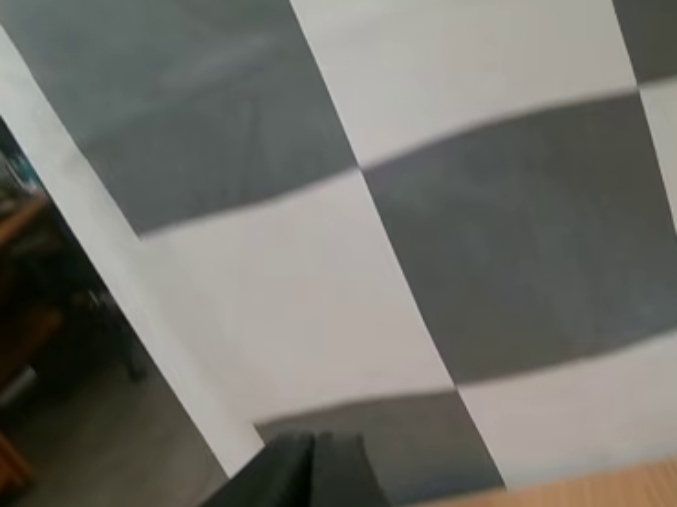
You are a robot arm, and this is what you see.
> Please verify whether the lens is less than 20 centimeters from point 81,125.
No.
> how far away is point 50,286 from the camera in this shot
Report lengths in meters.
About 3.156 meters.
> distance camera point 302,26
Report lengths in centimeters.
About 37.1 centimeters.
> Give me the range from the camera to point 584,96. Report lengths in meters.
About 0.355 meters.
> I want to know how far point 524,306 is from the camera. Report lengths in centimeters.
About 41.9 centimeters.
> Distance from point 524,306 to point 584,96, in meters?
About 0.129 meters.
